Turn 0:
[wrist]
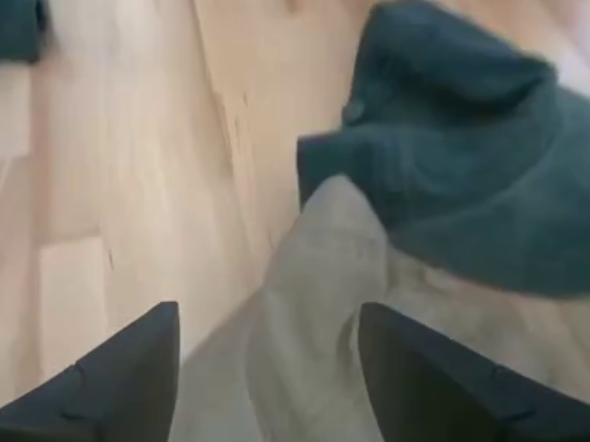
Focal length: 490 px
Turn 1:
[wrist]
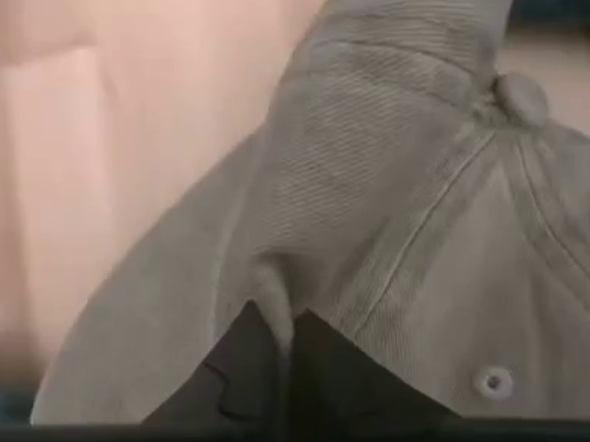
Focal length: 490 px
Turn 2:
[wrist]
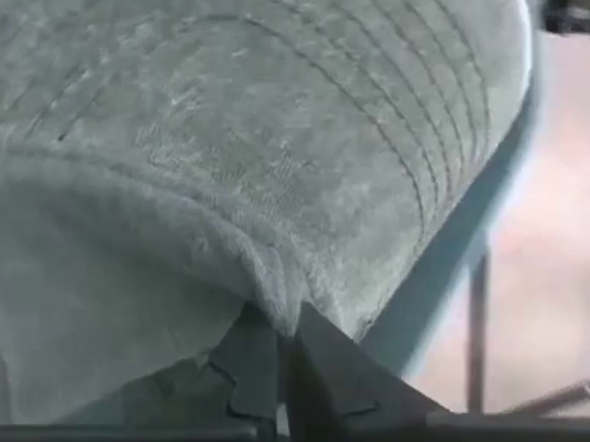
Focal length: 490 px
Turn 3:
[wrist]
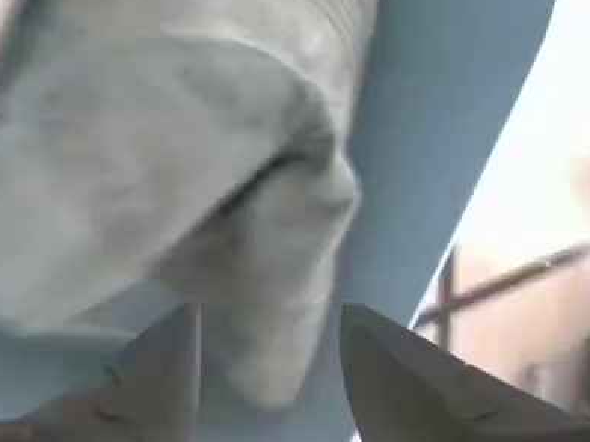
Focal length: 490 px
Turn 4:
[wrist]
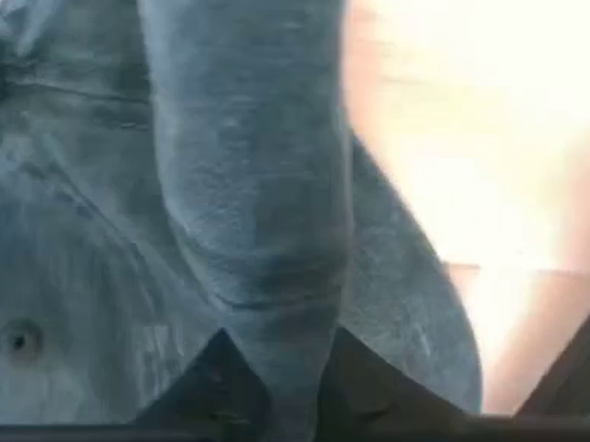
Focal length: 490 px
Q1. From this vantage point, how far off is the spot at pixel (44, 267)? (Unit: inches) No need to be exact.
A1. Approx. 4 in.

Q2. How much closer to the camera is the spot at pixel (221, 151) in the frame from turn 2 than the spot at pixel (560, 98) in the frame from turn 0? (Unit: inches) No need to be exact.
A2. 7 in.

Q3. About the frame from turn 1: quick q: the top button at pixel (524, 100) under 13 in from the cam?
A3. Yes.

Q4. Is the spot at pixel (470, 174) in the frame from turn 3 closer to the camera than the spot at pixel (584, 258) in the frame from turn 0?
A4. Yes.

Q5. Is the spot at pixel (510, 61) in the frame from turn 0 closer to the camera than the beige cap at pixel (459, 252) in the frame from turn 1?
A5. No.

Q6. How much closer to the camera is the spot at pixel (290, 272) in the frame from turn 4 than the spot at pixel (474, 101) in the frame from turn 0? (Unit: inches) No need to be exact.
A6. 9 in.

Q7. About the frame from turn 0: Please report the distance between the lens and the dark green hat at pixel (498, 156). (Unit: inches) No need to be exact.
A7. Approx. 11 in.

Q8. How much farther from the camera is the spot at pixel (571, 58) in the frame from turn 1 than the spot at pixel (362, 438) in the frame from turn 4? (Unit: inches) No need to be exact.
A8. 4 in.

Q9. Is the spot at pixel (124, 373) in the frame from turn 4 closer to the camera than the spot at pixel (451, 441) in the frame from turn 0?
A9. No.

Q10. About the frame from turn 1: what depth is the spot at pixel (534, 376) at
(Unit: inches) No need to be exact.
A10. Approx. 5 in.

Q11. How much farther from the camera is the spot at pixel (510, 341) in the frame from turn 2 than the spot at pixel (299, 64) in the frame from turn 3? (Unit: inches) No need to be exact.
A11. 62 in.

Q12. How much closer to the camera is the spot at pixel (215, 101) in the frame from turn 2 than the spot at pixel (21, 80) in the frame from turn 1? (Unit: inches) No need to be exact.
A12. 3 in.

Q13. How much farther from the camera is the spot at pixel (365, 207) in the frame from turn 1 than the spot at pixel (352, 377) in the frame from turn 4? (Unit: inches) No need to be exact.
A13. 2 in.

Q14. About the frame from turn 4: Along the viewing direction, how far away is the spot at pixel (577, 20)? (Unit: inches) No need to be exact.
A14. Approx. 4 in.

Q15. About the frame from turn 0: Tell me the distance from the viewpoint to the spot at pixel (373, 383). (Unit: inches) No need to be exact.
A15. Approx. 4 in.

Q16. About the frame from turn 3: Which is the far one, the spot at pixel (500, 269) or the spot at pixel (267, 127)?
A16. The spot at pixel (500, 269).

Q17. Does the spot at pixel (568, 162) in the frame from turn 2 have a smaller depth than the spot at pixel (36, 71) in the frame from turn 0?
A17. No.

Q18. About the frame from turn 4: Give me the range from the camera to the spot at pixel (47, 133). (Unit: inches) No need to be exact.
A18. Approx. 4 in.

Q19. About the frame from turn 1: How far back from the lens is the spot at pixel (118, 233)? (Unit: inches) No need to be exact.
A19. Approx. 7 in.

